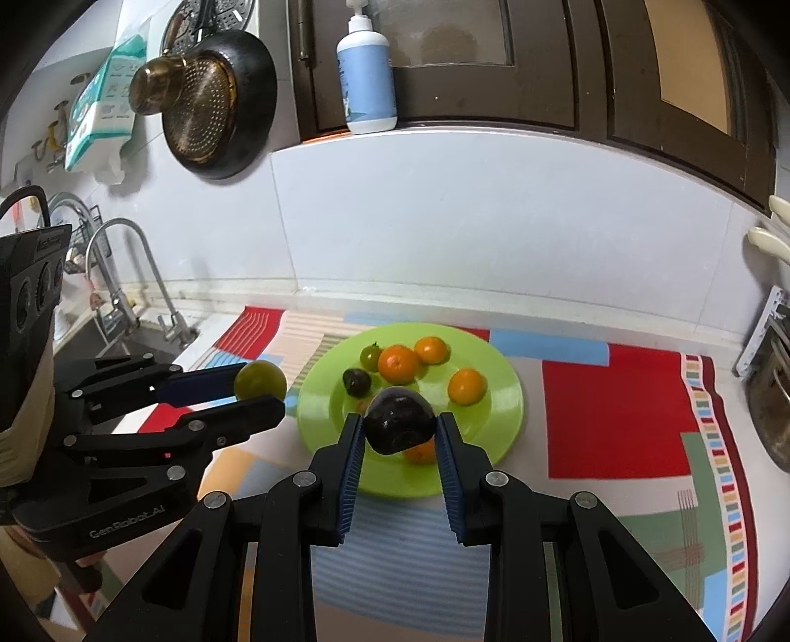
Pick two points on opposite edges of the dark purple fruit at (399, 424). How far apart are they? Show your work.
Real size ≈ 2.6 cm
Opposite edges: (386, 388), (409, 449)
Size in the image = sqrt((409 - 386)^2 + (449 - 388)^2) = 65 px
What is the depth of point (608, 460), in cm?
21.7
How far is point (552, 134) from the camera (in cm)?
25.3
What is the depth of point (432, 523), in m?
0.200
